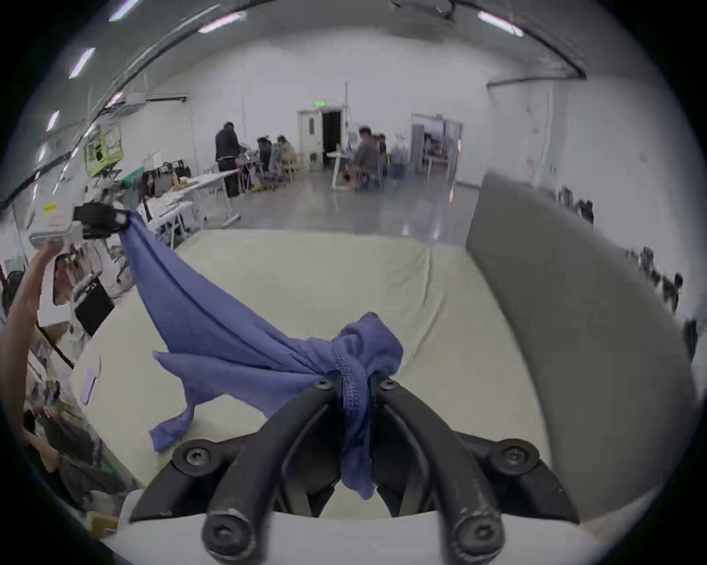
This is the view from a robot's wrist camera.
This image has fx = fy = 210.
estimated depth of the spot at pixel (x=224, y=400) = 46.1 cm
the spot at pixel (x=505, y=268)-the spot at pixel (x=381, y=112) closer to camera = the spot at pixel (x=505, y=268)
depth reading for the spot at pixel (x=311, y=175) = 558.1 cm
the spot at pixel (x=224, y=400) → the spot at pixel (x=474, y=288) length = 108.7 cm
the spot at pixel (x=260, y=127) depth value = 518.8 cm
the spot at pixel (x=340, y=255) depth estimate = 107.8 cm
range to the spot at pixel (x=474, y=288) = 89.5 cm
